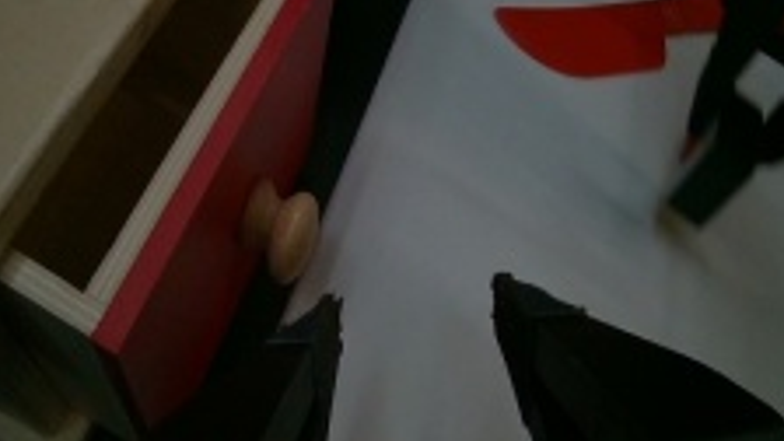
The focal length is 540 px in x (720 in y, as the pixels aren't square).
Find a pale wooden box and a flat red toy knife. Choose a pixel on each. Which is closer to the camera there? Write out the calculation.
Pale wooden box: at (82, 19), depth: about 11.2 cm
Flat red toy knife: at (607, 40), depth: about 32.0 cm
Comparison: 11.2 < 32.0
Closer to the camera: pale wooden box
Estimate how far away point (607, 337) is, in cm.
10.3
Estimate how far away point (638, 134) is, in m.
0.300
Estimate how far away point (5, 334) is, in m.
0.122
